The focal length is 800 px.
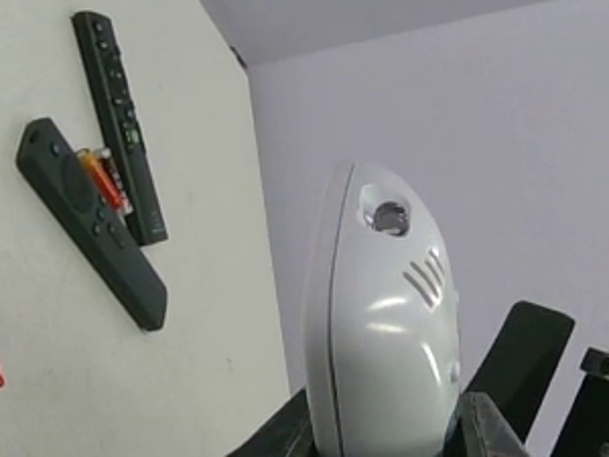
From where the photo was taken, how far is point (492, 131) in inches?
36.39

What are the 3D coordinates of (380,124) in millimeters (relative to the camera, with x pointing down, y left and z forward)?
(-122, -92, 963)

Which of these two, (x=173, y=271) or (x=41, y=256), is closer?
(x=41, y=256)

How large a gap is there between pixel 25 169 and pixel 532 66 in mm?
670

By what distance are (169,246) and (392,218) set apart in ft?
1.640

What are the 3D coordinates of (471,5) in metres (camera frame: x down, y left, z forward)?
(-0.259, -0.196, 0.937)

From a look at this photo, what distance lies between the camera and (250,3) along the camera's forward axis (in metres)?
0.913

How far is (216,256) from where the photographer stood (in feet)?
2.341

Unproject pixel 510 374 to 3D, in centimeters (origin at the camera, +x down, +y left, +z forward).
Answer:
(4.8, -6.8, 25.5)

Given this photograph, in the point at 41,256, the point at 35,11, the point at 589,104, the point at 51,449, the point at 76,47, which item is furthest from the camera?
the point at 589,104

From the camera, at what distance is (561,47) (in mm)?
936

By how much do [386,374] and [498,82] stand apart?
88.4 cm

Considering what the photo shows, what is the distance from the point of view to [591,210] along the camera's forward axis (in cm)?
86.2

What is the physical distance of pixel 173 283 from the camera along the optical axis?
60.4cm

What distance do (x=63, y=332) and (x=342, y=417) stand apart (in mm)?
352

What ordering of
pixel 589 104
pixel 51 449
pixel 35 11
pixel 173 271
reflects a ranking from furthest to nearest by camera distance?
pixel 589 104
pixel 173 271
pixel 35 11
pixel 51 449

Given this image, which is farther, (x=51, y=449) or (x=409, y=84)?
(x=409, y=84)

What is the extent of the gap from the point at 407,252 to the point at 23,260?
1.113 ft

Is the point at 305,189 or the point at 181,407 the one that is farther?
the point at 305,189

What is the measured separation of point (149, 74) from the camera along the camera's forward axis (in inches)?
25.79

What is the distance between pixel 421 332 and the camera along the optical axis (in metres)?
0.110

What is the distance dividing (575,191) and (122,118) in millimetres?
531

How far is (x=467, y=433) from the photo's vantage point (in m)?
0.113
